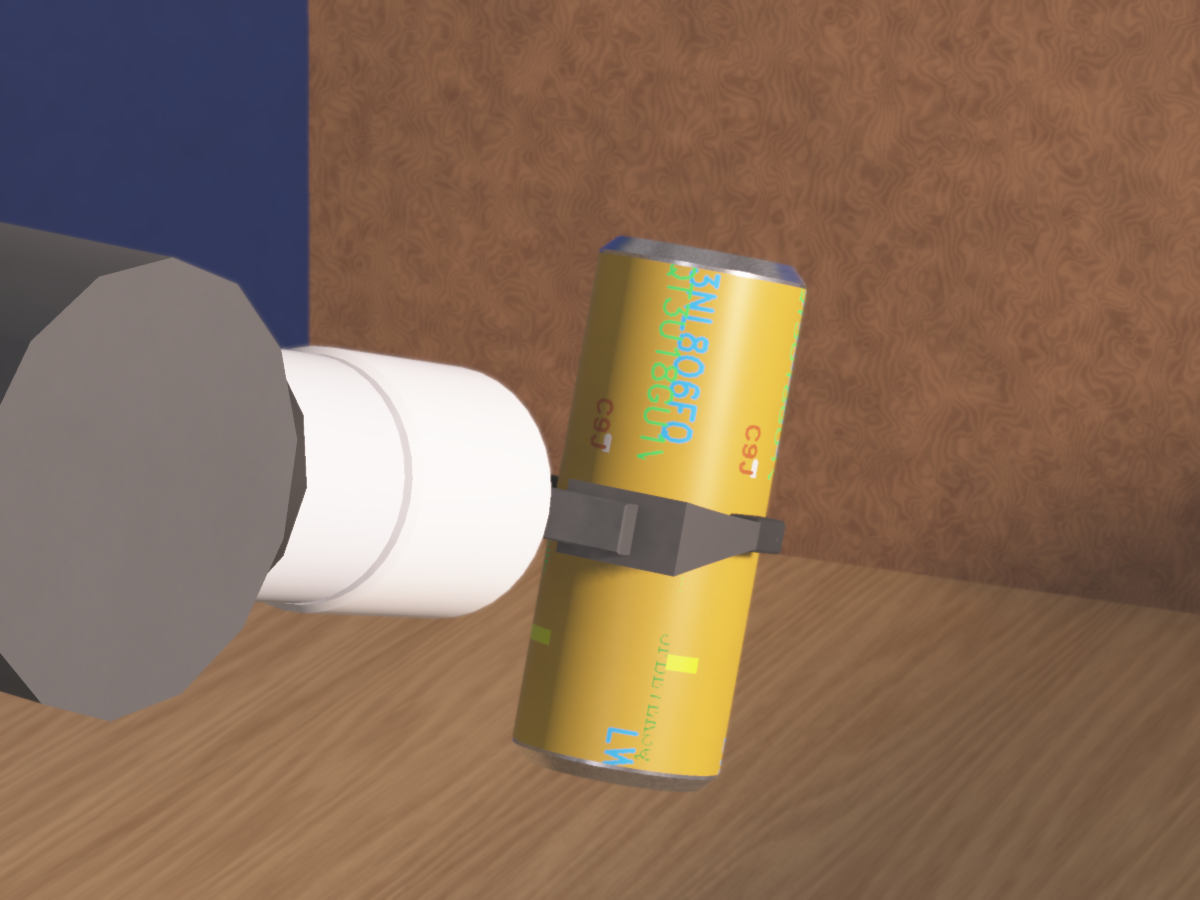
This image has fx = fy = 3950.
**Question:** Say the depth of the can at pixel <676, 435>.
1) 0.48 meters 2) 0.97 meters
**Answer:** 2

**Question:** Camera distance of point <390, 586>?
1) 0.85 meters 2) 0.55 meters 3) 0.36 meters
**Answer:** 1

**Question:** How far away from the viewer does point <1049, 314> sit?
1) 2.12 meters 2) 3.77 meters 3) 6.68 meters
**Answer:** 1

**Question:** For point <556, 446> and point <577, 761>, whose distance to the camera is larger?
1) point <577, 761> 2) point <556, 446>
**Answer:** 2

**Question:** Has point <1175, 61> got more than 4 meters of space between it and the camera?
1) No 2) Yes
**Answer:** 1

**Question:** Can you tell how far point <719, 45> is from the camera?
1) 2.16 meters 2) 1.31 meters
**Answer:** 1

